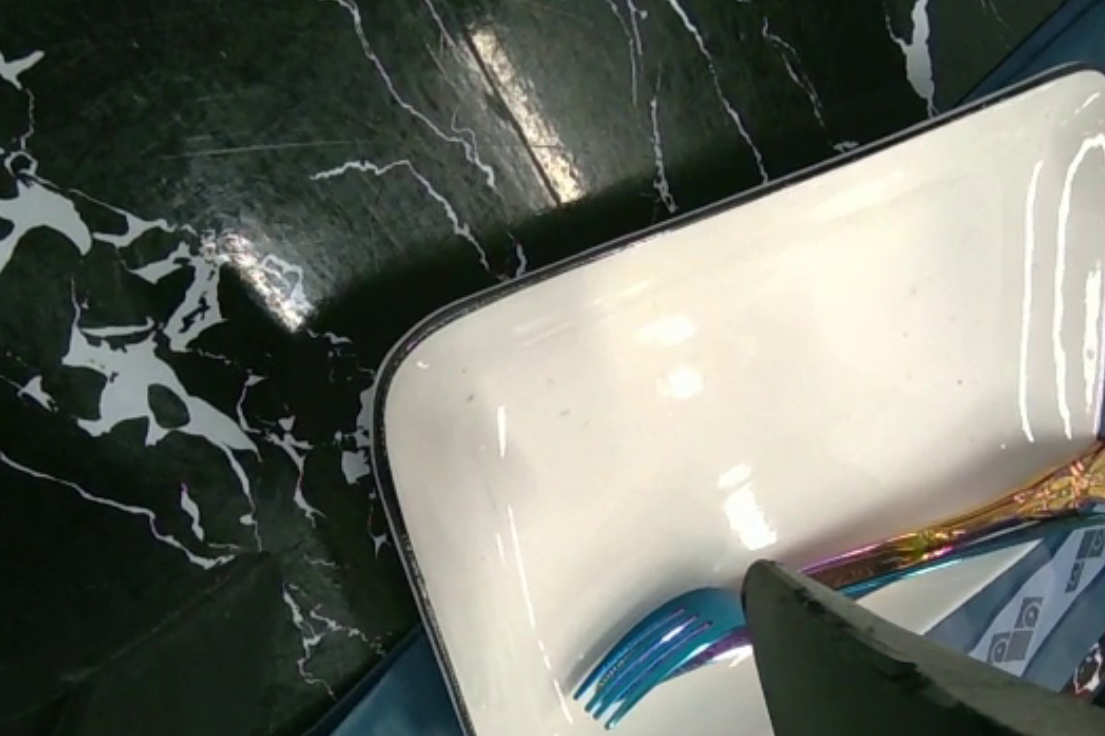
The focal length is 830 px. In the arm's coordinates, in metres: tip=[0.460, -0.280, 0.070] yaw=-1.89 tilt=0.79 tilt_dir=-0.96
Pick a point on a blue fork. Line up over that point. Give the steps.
Blue fork: pixel (694, 629)
Going straight down, the gripper lands at: (447, 538)
Error right in the picture ≈ 0.073 m
Error up in the picture ≈ -0.039 m
Picture right, in the arm's axes = (cos(yaw), sin(yaw)) = (cos(-1.89), sin(-1.89)) = (-0.314, -0.949)
Picture up, in the arm's axes = (-sin(yaw), cos(yaw)) = (0.949, -0.314)
Move = error right × picture right + error up × picture up = 0.073 × (-0.314, -0.949) + (-0.039) × (0.949, -0.314) = (-0.060, -0.057) m
New position = tip + move = (0.460, -0.280) + (-0.060, -0.057) = (0.400, -0.337) m
Distance to move = √((-0.060)² + (-0.057)²) = 0.083 m
Lined up to begin with (within 0.02 m)? 0.083 ≥ 0.02, so no
